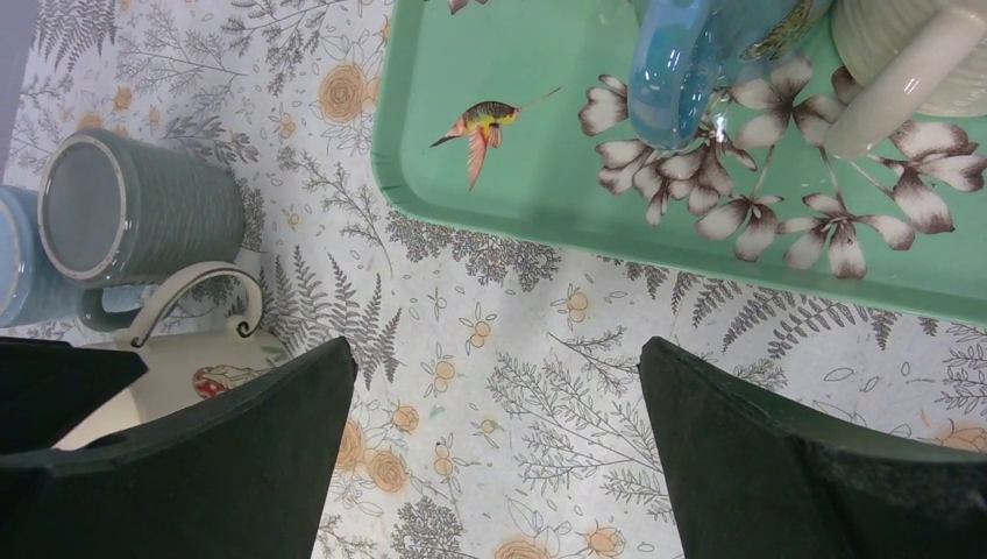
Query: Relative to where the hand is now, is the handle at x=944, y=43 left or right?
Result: right
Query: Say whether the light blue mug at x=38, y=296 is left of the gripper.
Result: Yes
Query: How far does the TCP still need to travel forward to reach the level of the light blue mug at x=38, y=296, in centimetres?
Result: 13.6
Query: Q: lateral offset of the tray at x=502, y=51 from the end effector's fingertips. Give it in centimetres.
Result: right: 0.3
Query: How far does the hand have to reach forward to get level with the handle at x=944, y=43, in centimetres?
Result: 7.8
